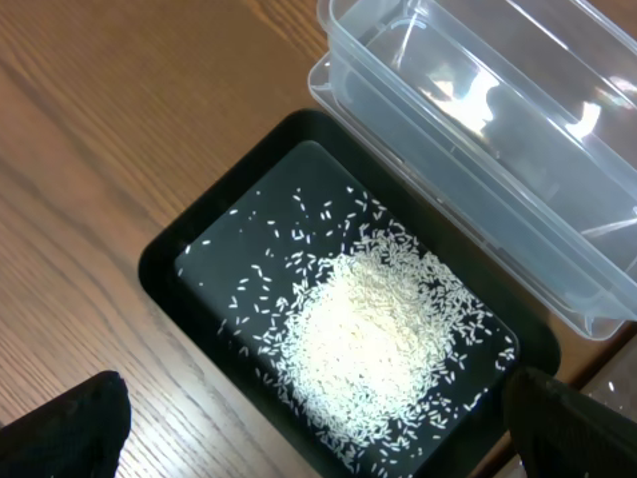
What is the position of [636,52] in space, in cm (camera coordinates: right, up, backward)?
(20.6, 12.1, -28.1)

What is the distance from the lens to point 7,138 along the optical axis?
35.0 centimetres

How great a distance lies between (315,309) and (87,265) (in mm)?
182

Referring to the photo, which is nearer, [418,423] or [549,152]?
[418,423]

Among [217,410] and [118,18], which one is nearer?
[217,410]

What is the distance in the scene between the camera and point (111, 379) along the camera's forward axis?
0.09 meters

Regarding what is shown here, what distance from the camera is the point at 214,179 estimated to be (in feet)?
1.15

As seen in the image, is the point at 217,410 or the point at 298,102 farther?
the point at 298,102

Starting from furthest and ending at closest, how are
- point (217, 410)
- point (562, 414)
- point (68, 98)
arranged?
point (68, 98)
point (217, 410)
point (562, 414)

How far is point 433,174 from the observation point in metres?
0.33

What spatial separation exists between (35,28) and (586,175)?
489 millimetres

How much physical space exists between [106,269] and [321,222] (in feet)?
0.57

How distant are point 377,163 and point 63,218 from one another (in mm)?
254

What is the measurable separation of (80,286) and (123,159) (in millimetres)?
106

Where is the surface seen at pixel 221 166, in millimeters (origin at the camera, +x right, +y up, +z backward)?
(-80, 59, -354)

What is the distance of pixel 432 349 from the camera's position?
34.0 cm

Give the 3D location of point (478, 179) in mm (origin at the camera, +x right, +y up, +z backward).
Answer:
(104, 39, -282)

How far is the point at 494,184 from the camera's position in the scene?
0.27 meters

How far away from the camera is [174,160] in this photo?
353 mm

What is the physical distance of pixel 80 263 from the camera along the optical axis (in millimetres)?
336

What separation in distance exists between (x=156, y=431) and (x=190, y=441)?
1.02 inches

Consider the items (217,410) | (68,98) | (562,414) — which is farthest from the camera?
(68,98)

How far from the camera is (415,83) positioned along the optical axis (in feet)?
1.23
